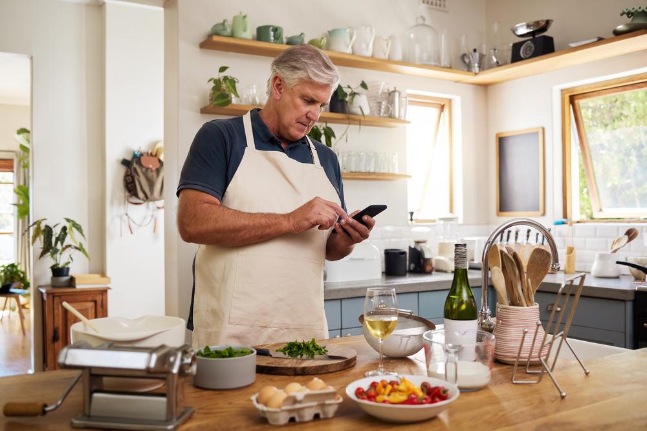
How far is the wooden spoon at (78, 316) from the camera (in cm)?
131.0
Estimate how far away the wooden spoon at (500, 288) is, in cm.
158.6
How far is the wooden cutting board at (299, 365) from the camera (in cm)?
151.5
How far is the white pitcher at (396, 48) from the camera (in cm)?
443.0
